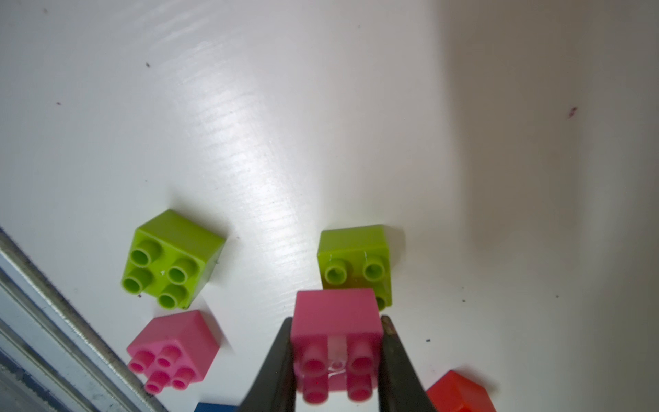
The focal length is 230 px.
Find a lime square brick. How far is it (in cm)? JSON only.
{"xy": [175, 249], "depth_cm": 10.6}
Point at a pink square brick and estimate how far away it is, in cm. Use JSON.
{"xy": [175, 348], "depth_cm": 12.9}
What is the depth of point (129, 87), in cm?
9.7
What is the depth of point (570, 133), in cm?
10.5
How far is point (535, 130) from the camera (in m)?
0.104
